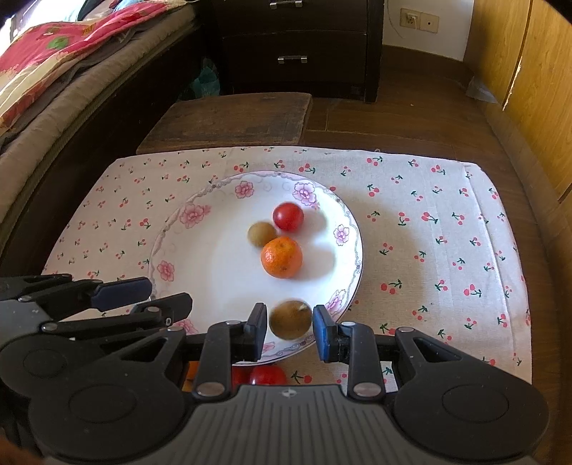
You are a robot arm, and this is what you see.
Estimate the distance from the camera to pixel (367, 89). (Unit: mm)
742 mm
Looking at this photo, what's the depth of pixel (94, 172) (mm)?
379 mm
Which one is closer to the lens, pixel (412, 97) or pixel (217, 257), in this image?
Pixel (217, 257)
What's the camera's distance to pixel (245, 150) (mm)?
326 mm
what depth is pixel (439, 356) at
(Unit: mm)
70 mm
Report the point-to-point distance between pixel (432, 352) and pixel (94, 172). (Unit: mm)
534 mm
Would you say pixel (432, 352) lies more than 33 mm from where the camera is? Yes or no?
Yes
Now find how far pixel (245, 150) is from pixel (439, 356). (Unit: mm)
320 mm
